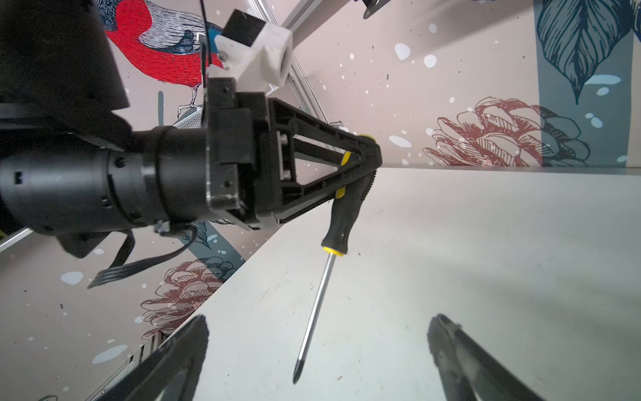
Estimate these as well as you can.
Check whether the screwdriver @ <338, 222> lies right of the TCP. Yes
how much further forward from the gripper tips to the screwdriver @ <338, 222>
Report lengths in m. 0.064 meters
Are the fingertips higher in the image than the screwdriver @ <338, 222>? No
